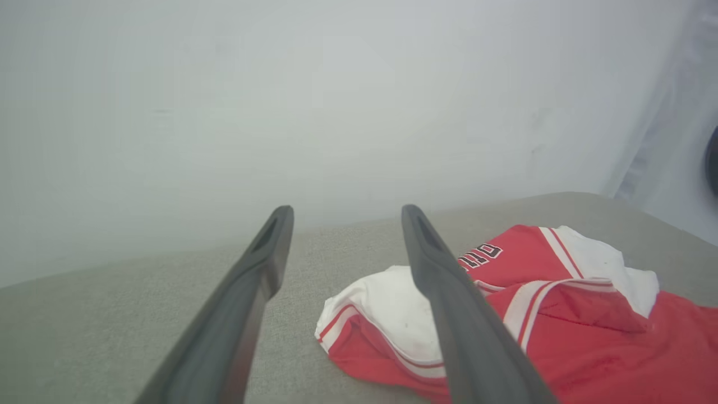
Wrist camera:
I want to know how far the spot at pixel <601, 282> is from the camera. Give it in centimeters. 23.4
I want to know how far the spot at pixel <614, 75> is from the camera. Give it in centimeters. 73.3
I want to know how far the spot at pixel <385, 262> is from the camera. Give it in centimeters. 35.3
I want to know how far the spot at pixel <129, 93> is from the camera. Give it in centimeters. 42.1
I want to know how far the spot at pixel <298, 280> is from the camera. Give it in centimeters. 32.5
